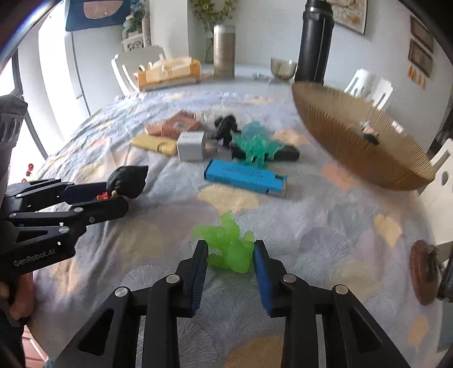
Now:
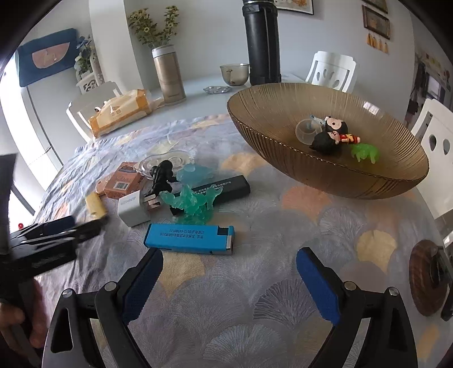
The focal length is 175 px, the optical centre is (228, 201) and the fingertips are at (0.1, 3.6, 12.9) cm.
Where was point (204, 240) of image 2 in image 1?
[263, 180]
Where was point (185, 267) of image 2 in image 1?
[240, 199]
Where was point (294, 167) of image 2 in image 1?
[343, 141]
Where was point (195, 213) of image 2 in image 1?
[258, 158]
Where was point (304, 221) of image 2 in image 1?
[337, 190]
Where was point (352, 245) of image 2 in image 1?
[370, 219]
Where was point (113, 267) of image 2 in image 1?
[161, 190]
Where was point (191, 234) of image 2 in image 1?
[252, 173]
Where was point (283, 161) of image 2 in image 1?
[336, 135]
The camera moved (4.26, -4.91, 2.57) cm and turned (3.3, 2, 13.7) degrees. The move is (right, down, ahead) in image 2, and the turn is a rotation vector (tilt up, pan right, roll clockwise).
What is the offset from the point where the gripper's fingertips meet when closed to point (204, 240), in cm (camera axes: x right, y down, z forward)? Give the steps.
Same point in image 1: (263, 180)
Lens distortion: small
With the camera's turn undone = (263, 180) rotated by (-3.3, -2, -13.7) degrees = (252, 183)
Disparity in y = 183 - 240 = -57 px
Pixels from centre = 183 - 201 = -18 px
Depth = (focal length * move down - pixels from centre * move ahead) / disparity = (175 * (-4.91) - (-18) * 2.57) / (-57) = (-859.25 - (-46.26)) / (-57) = -812.99 / (-57) = 14.3 cm
Right of the camera = (x - centre x) * depth / focal length = (204 - 228) * 14.3 / 175 = -2.0 cm
Down from the camera = (y - centre y) * depth / focal length = (240 - 201) * 14.3 / 175 = 3.2 cm
Offset = (right, down, depth) - fingertips = (-2.0, 3.2, 14.3) - (0.1, 3.6, 12.9) = (-2.1, -0.4, 1.4) cm
Between the fingers? maybe
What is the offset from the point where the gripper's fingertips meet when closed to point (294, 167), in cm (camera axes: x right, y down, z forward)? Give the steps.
Same point in image 1: (343, 141)
Lens distortion: too large to triangulate
Estimated depth ≈ 12.0 cm
Right of the camera ≈ 4.9 cm
Down from the camera ≈ -2.5 cm
Offset = (right, down, depth) - fingertips = (4.9, -2.5, 12.0) - (0.1, 3.6, 12.9) = (4.8, -6.1, -0.9) cm
Between the fingers? no
